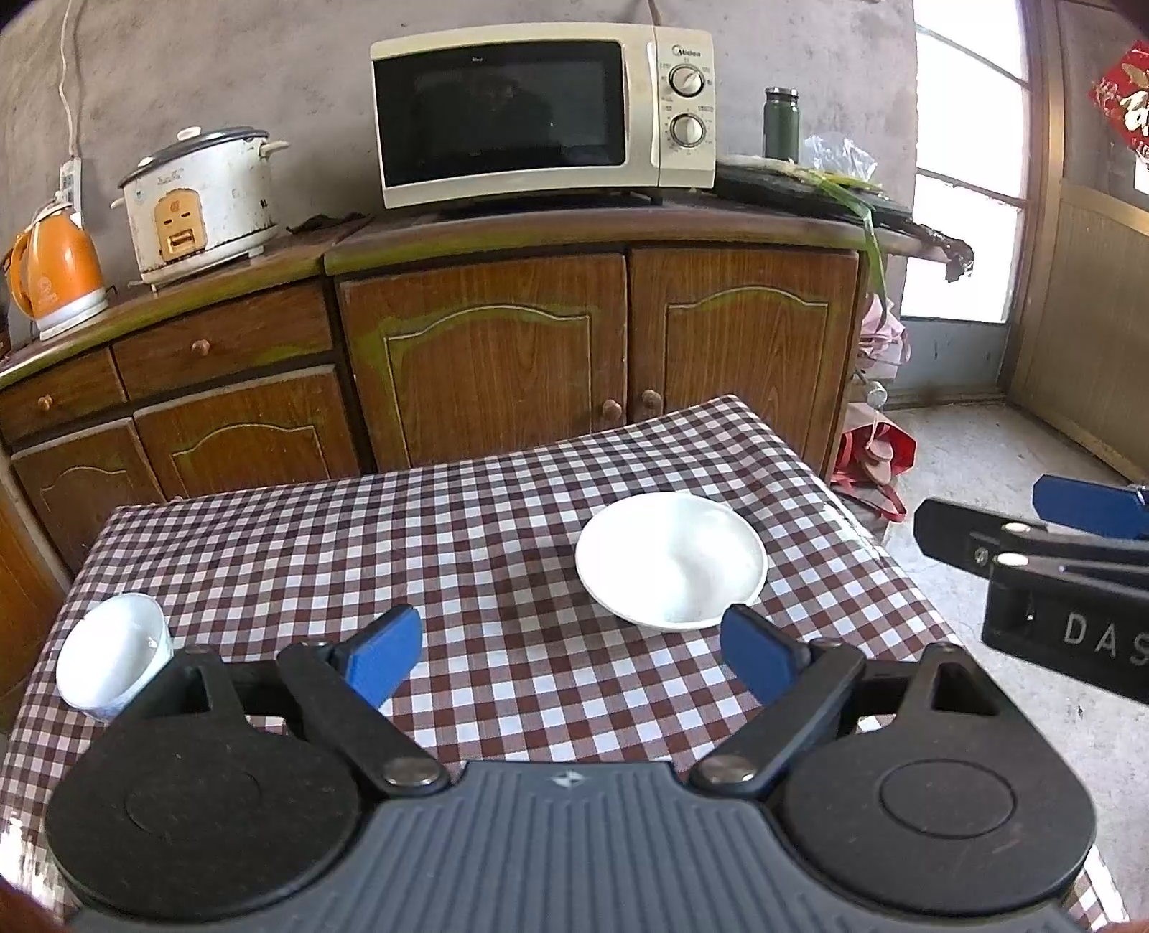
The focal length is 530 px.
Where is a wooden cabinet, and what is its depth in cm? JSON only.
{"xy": [503, 359], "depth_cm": 68.5}
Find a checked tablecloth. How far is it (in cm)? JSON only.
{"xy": [446, 546], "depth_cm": 49.4}
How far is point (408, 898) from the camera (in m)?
0.04
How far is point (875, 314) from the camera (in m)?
0.89
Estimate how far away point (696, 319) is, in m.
0.69
